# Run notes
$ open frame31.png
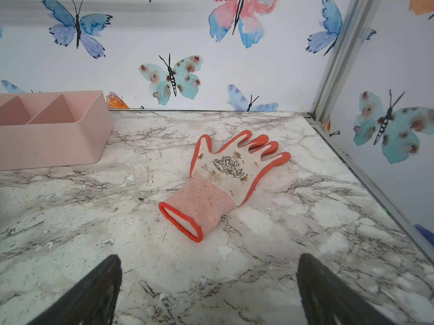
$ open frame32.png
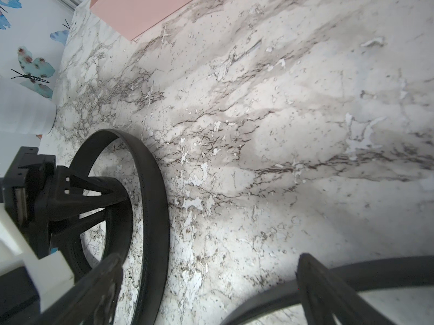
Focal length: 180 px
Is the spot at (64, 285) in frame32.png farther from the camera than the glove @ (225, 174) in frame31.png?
nope

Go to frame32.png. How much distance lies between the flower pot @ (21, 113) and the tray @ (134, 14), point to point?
39.9 centimeters

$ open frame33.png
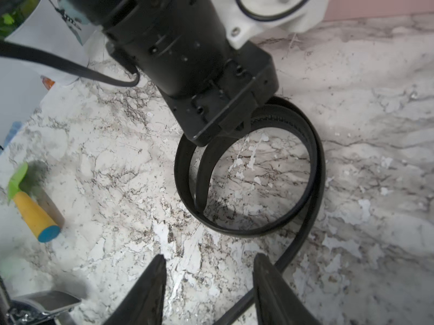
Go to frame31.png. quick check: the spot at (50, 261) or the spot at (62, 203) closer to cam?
the spot at (50, 261)

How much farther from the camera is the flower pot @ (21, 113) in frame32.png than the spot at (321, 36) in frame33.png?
16.8 centimeters

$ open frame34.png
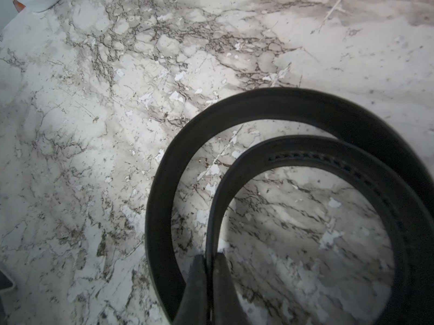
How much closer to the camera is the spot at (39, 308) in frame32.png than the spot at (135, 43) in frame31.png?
28.4 centimeters

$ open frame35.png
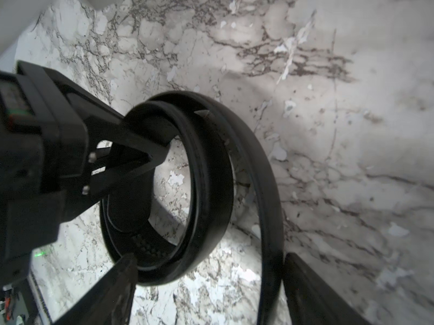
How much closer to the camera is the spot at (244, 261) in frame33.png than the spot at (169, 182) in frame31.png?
8.7 centimeters

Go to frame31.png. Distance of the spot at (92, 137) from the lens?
26.3 centimeters

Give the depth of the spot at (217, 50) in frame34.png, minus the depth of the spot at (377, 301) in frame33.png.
4.5 centimeters

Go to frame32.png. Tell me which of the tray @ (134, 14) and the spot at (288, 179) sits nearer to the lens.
the spot at (288, 179)

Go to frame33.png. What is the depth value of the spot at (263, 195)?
19.3 centimeters

